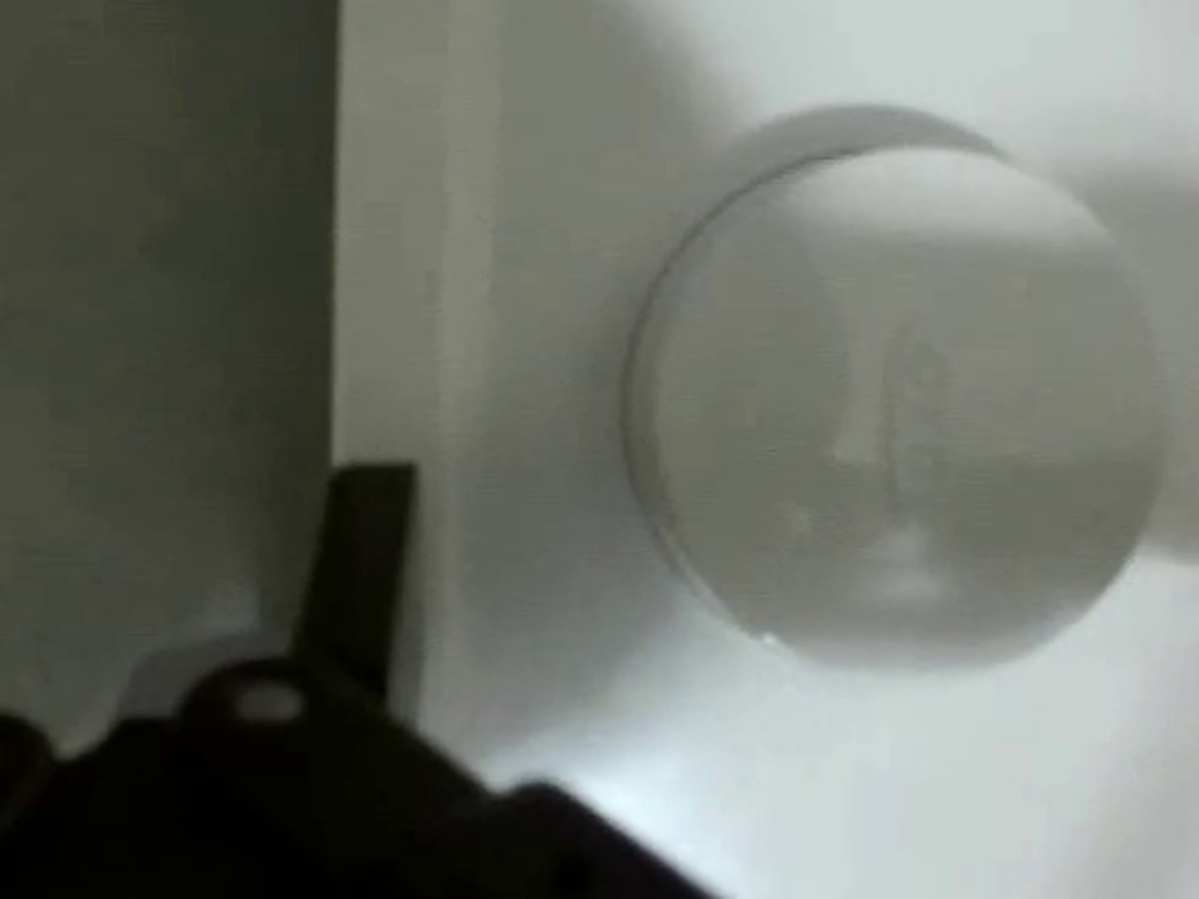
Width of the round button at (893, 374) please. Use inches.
Something like 2.0in.
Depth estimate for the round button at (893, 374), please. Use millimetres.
Roughly 167mm.
